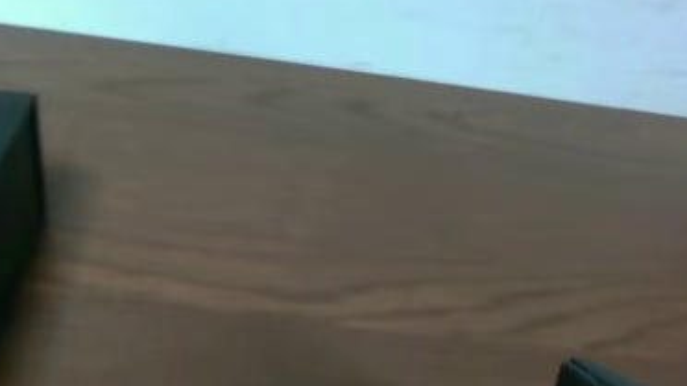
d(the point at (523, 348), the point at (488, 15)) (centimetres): 36
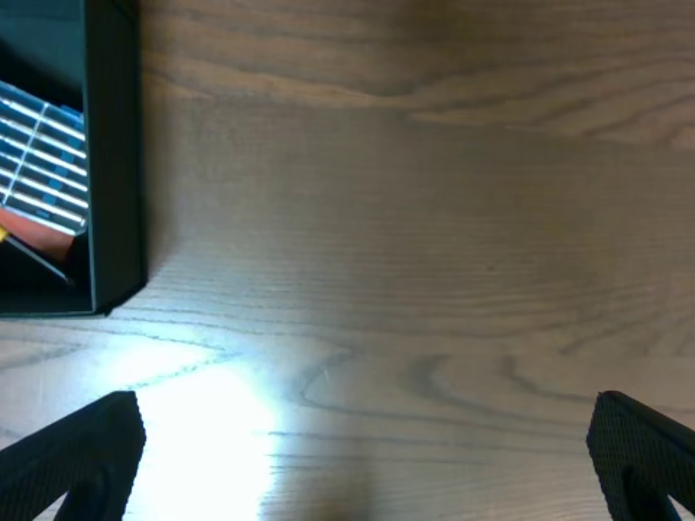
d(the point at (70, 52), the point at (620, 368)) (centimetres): 48
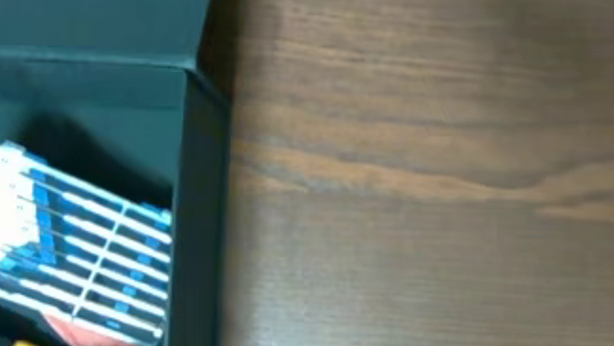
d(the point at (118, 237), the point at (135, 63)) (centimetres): 10
